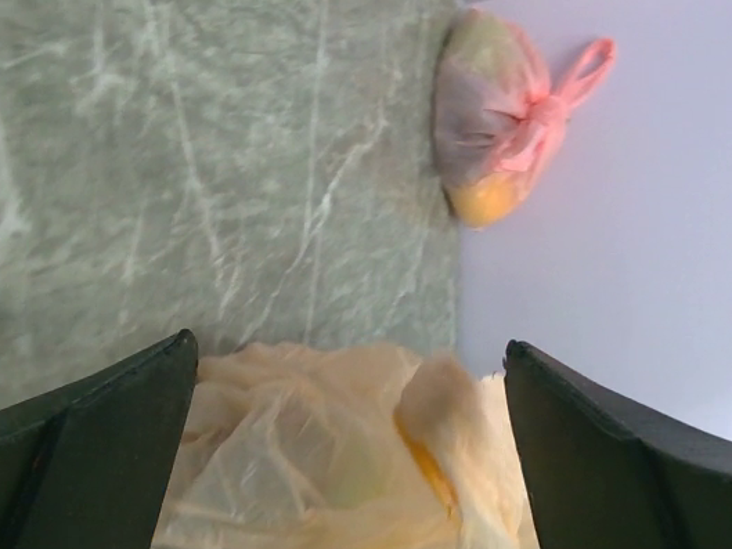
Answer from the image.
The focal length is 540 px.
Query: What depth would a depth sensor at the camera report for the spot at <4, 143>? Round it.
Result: 0.24 meters
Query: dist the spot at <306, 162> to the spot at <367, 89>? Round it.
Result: 0.13 meters
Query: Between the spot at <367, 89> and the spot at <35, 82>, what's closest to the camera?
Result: The spot at <35, 82>
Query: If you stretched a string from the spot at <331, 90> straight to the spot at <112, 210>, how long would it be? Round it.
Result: 0.25 meters
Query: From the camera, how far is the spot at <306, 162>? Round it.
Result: 0.44 meters
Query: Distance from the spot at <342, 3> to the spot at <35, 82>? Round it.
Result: 0.31 meters
